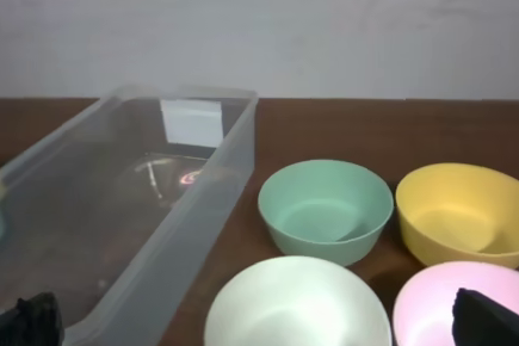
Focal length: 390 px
**Tell me, which is farther from the gripper's fingertips: the container near (124, 185) or the yellow bowl near (474, 216)?**
The container

**Is it the white bowl near (298, 327) or the teal bowl near (326, 201) that is farther from the gripper's fingertips?**
The teal bowl

**Image-frame direction for moving the pink bowl near (506, 285) into line with the gripper: left or right?**
Left

**Would you say the pink bowl near (506, 285) is farther from the viewer than the container near (124, 185), or closer to the viewer?**
Closer

**The pink bowl near (506, 285) stays where it is. Does the container near (124, 185) need to move up or down in the image to get there?**
Down

